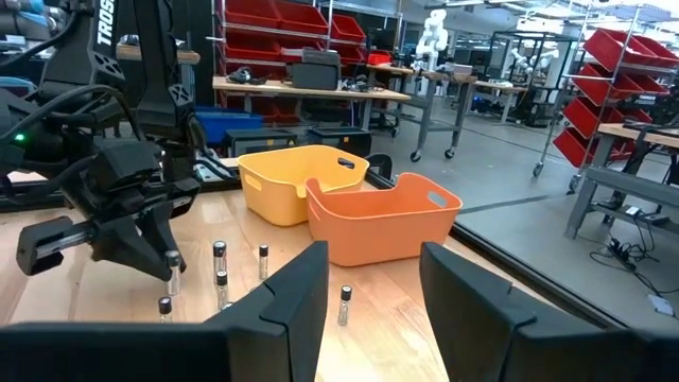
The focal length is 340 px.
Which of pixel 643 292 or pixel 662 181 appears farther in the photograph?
pixel 662 181

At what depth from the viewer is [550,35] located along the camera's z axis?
5375mm

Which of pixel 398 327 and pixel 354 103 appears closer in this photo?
pixel 398 327

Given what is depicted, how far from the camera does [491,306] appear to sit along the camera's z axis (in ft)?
0.22

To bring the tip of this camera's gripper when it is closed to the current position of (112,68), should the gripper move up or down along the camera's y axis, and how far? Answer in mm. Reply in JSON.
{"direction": "up", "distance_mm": 162}

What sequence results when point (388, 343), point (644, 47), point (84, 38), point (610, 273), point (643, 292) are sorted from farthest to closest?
point (644, 47) > point (610, 273) > point (643, 292) > point (84, 38) > point (388, 343)

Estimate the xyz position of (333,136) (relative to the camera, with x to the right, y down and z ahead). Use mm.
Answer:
(-62, -423, 2575)

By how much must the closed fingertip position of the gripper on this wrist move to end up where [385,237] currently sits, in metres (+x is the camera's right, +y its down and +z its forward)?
(0.045, 0.037, 0.328)

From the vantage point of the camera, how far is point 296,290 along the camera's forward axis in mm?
72

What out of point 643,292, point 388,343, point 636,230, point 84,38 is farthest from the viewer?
point 636,230

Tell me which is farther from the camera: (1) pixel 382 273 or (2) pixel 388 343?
(1) pixel 382 273

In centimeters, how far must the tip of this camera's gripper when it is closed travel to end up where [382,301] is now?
30.1

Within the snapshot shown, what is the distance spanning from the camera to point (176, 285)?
363 mm

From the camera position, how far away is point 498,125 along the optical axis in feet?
19.13

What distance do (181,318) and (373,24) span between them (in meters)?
4.99

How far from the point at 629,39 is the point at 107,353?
421.1cm

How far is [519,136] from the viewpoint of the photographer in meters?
5.34

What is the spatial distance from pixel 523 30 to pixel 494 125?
1.52m

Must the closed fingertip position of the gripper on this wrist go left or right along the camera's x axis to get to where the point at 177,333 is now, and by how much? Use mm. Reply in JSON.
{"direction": "left", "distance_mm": 28}

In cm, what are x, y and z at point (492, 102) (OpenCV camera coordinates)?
(268.3, -161.6, 612.4)

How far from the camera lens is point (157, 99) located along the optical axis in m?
0.51

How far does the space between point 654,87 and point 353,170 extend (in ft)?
13.43

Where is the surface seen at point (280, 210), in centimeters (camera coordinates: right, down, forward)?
(-9.0, 2.6, 50.9)

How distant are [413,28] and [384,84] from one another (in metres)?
1.28

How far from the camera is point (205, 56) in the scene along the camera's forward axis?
10.604ft

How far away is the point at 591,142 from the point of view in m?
3.25

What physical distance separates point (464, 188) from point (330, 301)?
10.193ft
